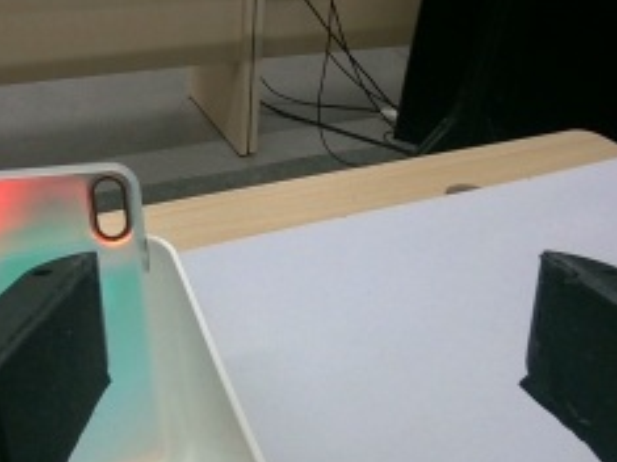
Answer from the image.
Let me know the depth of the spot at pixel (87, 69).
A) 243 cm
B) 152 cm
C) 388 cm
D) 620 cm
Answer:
B
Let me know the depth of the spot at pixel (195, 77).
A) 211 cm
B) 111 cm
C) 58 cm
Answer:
A
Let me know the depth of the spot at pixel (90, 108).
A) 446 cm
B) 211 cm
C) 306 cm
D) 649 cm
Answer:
B
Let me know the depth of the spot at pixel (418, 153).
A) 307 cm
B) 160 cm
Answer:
B
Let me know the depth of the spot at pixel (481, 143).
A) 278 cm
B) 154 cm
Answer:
B
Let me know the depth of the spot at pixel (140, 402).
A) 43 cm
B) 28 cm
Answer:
B
